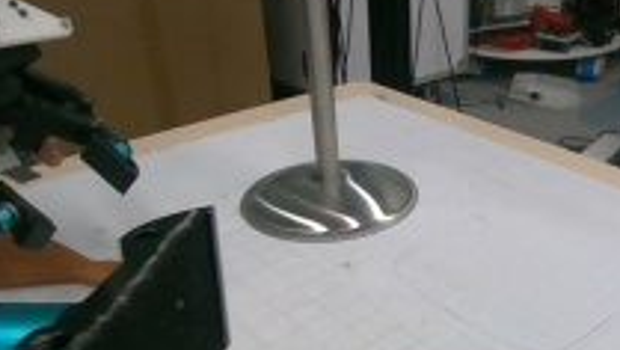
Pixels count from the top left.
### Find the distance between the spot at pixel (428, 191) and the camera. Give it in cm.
Judging by eye, the spot at pixel (428, 191) is 55 cm from the camera.

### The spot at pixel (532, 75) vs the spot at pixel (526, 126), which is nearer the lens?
In this photo, of the spot at pixel (532, 75) and the spot at pixel (526, 126), the one closer to the camera is the spot at pixel (526, 126).

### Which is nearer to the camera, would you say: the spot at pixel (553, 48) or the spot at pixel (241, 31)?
Checking the spot at pixel (553, 48) against the spot at pixel (241, 31), the one with less depth is the spot at pixel (241, 31).

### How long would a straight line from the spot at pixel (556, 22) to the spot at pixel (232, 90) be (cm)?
The 3D distance between the spot at pixel (556, 22) and the spot at pixel (232, 90) comes to 167 cm.

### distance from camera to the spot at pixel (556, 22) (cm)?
The picture puts the spot at pixel (556, 22) at a depth of 295 cm.

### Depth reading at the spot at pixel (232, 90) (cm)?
Looking through the camera, the spot at pixel (232, 90) is about 216 cm away.

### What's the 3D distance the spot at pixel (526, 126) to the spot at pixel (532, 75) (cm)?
The spot at pixel (526, 126) and the spot at pixel (532, 75) are 52 cm apart.

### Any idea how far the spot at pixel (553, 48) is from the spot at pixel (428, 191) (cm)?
The 3D distance between the spot at pixel (553, 48) and the spot at pixel (428, 191) comes to 262 cm.

